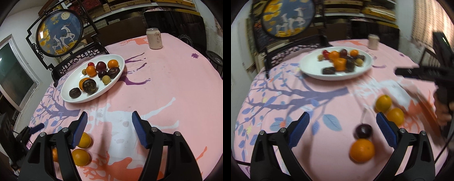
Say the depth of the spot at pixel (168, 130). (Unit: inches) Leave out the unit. 4.4
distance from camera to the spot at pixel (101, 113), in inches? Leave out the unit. 7.7
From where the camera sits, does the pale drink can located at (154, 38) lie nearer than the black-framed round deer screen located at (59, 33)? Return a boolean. true
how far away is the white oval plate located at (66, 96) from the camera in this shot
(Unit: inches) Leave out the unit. 10.7
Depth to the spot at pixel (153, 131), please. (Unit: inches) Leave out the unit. 2.8
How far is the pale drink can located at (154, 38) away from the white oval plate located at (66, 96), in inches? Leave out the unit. 15.8
